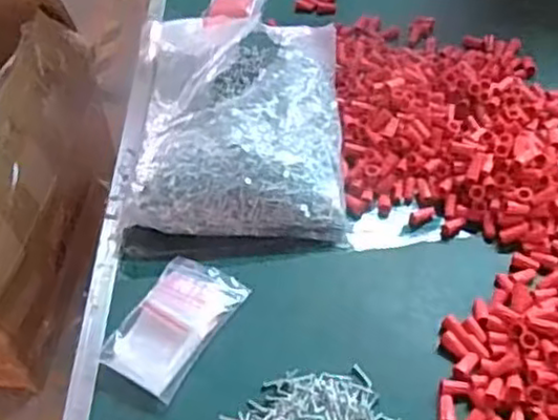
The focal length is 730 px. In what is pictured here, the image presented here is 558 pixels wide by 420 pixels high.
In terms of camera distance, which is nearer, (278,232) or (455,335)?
(455,335)

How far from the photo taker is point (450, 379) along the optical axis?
54.9cm

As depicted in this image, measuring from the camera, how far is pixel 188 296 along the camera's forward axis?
0.606 meters

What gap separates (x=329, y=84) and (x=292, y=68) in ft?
0.141

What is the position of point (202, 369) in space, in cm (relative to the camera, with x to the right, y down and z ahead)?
(-5.9, 12.3, 56.6)

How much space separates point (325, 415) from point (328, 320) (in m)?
0.089

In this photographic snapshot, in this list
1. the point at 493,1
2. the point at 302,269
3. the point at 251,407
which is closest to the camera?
the point at 251,407

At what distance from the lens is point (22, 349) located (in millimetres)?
1308

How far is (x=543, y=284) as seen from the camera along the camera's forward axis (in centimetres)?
59.6

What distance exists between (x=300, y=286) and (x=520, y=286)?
177 mm

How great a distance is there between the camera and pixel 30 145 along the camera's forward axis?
1280 mm

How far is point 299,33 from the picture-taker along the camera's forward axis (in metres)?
0.755

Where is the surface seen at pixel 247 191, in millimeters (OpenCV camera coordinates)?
(-28, -16, 635)

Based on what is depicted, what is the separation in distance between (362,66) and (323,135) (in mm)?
110

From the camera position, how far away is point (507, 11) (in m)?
0.851

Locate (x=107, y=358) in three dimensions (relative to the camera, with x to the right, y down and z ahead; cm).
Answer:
(-13.6, 11.8, 57.6)

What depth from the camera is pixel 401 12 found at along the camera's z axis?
0.876m

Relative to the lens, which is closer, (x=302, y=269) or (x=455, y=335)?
(x=455, y=335)

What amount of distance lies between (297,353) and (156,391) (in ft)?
0.369

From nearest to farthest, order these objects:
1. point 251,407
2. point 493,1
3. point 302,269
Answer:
point 251,407, point 302,269, point 493,1

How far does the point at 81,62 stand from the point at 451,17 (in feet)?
2.853

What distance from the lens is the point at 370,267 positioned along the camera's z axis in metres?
0.628

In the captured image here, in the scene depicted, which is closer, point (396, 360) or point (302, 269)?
point (396, 360)
